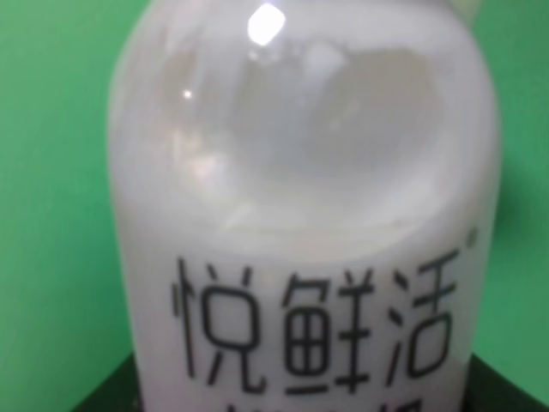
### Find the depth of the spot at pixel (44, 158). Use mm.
Around 352 millimeters.

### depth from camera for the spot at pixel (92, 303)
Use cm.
Around 31.7 centimeters.

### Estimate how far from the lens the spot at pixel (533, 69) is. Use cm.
Looks like 37.7 centimeters.

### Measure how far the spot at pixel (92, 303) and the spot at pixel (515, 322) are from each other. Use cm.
They're about 25.1 centimeters apart.

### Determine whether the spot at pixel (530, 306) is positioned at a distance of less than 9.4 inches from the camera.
no

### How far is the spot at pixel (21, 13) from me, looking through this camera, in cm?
About 39.9 centimeters from the camera.

